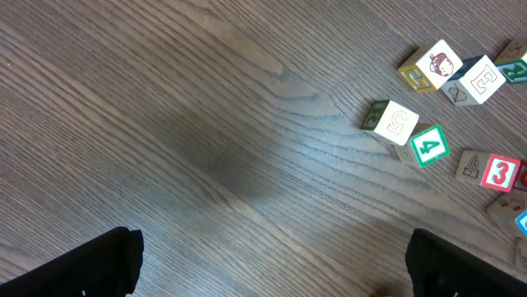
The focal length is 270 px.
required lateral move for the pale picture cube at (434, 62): right
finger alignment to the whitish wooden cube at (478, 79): 0.182 m right / 0.026 m up
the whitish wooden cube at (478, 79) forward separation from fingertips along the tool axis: 0.158 m
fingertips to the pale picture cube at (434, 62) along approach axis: 0.161 m
